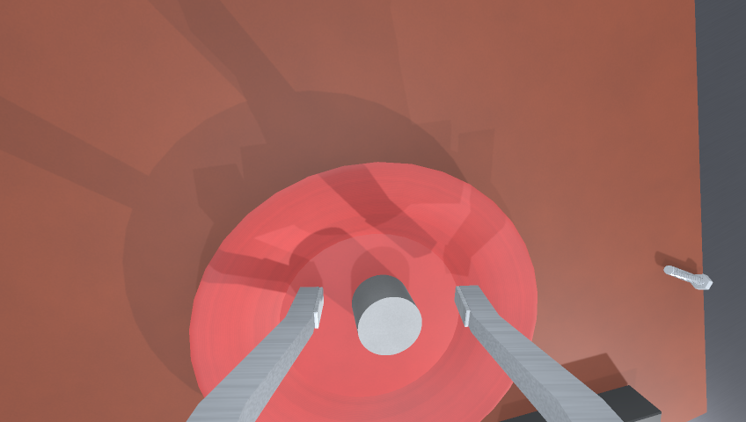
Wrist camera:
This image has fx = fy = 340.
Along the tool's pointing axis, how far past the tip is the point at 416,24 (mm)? 27 mm
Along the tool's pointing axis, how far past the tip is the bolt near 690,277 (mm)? 37 mm
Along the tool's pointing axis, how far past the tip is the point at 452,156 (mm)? 25 mm
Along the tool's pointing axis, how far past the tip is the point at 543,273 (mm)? 28 mm
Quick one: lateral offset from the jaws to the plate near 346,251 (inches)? 0.9 in to the left
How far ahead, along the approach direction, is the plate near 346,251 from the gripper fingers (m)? 0.007 m
